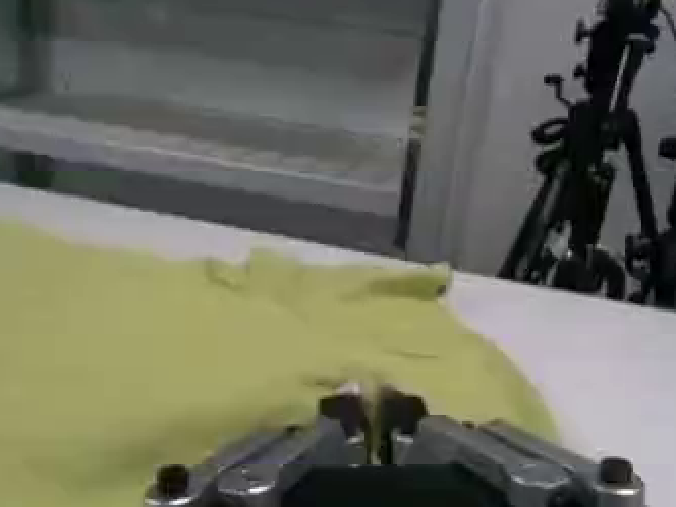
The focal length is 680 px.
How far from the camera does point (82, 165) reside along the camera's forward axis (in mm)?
1515

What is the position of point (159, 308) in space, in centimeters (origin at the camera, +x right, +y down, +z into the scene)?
(-10.8, 3.3, 41.1)

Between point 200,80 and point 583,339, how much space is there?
1.141 metres

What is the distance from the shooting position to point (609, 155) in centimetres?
91.9

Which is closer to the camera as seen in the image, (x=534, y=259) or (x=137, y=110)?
(x=534, y=259)

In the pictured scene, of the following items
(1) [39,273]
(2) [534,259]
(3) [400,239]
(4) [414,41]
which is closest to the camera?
(1) [39,273]

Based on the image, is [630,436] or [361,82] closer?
[630,436]

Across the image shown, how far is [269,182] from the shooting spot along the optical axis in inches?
39.91

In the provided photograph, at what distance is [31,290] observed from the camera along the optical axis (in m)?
0.418

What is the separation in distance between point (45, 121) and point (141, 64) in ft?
0.970

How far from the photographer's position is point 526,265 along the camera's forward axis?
3.355ft

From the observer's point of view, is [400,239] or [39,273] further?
[400,239]

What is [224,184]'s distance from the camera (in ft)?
3.392

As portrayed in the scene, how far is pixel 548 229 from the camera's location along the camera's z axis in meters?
1.014

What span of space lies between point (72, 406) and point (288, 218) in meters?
1.116

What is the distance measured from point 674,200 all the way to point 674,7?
0.517m

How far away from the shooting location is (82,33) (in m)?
1.450

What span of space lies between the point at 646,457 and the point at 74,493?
0.253 metres

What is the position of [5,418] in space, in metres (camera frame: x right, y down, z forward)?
(-0.145, 0.072, 0.295)

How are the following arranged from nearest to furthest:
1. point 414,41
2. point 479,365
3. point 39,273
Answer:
point 479,365 < point 39,273 < point 414,41

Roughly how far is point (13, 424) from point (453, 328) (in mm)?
250

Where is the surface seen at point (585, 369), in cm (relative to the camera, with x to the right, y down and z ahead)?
(14.6, 6.9, 39.3)

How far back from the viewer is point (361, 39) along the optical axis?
1.286 metres
